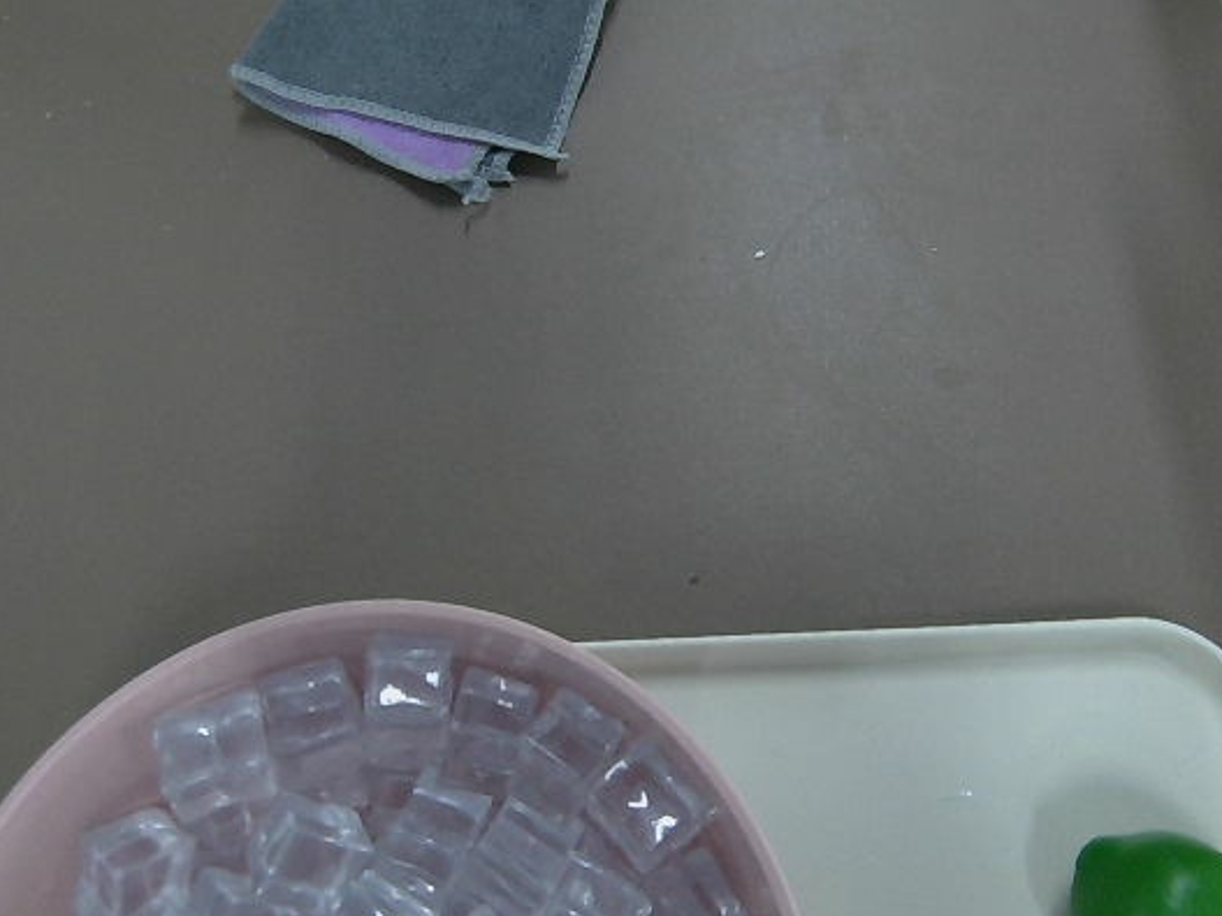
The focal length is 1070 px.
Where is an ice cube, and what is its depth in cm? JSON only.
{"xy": [135, 856], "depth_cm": 26.7}
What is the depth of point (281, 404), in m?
0.38
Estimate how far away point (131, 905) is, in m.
0.27
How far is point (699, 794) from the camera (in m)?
0.25
